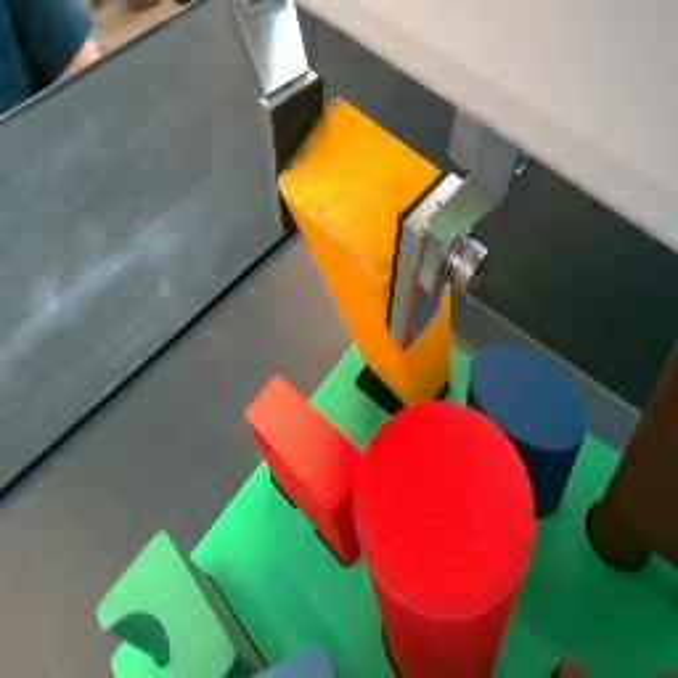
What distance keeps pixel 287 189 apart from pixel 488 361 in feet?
0.39

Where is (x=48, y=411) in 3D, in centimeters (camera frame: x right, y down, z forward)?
(-24.5, 4.8, 35.5)

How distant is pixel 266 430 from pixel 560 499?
0.15m

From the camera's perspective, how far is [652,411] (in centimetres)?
14.5

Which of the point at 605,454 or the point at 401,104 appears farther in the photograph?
the point at 401,104

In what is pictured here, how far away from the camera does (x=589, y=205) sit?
0.26 metres

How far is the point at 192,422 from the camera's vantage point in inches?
13.58

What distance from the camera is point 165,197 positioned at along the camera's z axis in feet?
1.33

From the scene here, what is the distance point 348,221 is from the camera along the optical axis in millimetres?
129

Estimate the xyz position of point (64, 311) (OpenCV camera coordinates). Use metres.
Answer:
(-0.240, -0.019, 0.368)

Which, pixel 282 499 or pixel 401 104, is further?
pixel 401 104

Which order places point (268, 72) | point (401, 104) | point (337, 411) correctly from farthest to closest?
point (401, 104), point (337, 411), point (268, 72)

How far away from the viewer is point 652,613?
17.9 cm

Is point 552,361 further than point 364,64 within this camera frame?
No

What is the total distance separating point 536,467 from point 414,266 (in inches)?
4.35

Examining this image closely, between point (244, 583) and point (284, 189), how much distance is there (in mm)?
157

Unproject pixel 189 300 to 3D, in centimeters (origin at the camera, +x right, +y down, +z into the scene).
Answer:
(-13.8, -2.8, 40.1)

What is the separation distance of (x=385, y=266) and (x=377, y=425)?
14.0 cm

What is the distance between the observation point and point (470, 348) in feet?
1.07

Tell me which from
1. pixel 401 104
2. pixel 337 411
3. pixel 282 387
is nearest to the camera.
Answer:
pixel 282 387

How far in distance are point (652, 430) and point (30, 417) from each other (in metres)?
0.43

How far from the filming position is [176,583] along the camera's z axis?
0.558 feet

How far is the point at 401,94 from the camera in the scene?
0.35 m
